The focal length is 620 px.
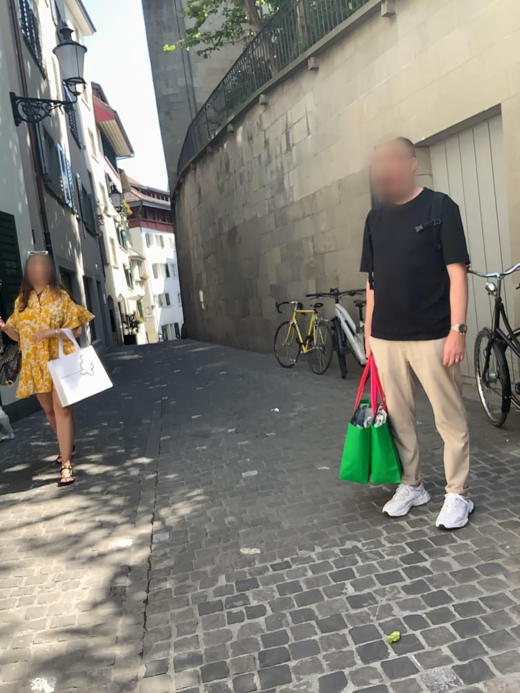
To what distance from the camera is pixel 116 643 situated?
2392 millimetres

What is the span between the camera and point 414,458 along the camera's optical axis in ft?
10.7

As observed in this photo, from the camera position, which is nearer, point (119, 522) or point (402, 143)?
point (402, 143)

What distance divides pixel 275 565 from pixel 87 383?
2587 millimetres

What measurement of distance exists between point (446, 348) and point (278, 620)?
1424 millimetres

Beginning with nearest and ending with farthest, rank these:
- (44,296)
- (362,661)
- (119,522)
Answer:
(362,661), (119,522), (44,296)

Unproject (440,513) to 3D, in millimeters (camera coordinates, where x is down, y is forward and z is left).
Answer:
(807, 3022, -872)

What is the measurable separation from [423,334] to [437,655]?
55.8 inches

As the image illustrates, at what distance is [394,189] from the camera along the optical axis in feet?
9.75

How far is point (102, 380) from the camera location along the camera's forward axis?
4.93 metres

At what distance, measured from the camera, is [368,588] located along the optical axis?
2496 millimetres

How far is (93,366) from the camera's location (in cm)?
497

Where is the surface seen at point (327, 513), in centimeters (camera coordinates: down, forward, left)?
(89, 335, -36)

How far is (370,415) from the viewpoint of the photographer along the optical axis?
325cm

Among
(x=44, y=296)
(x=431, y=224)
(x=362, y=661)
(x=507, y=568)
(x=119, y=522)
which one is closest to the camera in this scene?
(x=362, y=661)

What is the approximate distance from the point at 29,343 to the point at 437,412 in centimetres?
307

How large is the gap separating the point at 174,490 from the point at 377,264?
2.08m

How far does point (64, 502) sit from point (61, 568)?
103cm

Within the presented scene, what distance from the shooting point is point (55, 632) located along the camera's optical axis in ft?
8.21

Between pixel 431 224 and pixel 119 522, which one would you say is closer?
pixel 431 224

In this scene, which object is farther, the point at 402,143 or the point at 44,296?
the point at 44,296

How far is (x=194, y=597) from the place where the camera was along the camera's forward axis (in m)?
2.66

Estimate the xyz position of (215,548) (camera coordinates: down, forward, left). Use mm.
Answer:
(1003, 3113, 224)
